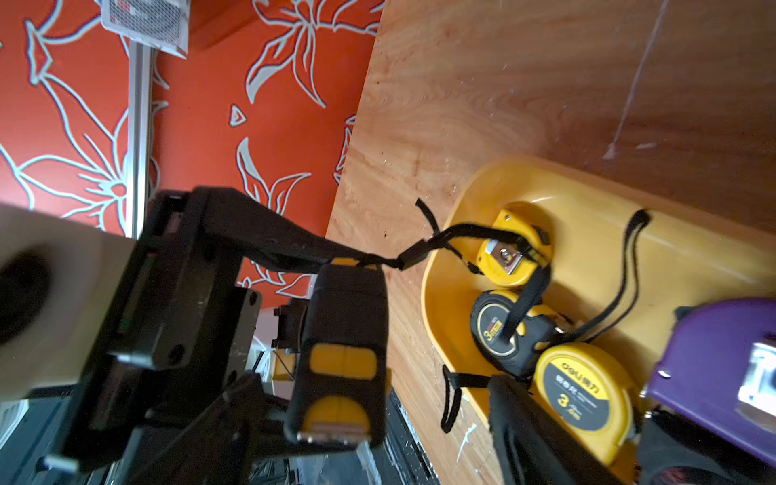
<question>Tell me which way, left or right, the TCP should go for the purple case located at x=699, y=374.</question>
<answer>Right.</answer>
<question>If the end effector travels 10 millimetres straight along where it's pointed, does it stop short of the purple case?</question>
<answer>Yep.</answer>
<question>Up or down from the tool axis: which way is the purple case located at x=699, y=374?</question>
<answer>Down.</answer>
